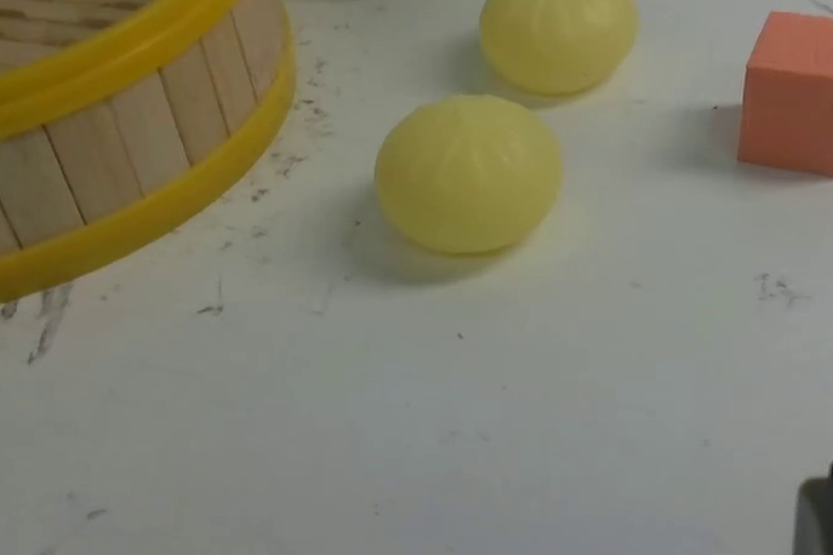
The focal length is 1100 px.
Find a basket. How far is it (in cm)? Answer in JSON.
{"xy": [34, 11], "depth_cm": 39.3}
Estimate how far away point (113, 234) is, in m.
0.327
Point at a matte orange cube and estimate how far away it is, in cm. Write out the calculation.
Position in the image: (816, 51)
Edge pixels: (792, 170), (818, 17)
Size in the image = sqrt((818 - 792)^2 + (170 - 17)^2) = 155 px
True size ≈ 4.7 cm
Distance = focal length * true size / size in the image = 1100 * 4.7 / 155 = 33.4 cm
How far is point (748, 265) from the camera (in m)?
0.315
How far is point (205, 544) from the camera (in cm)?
25.6
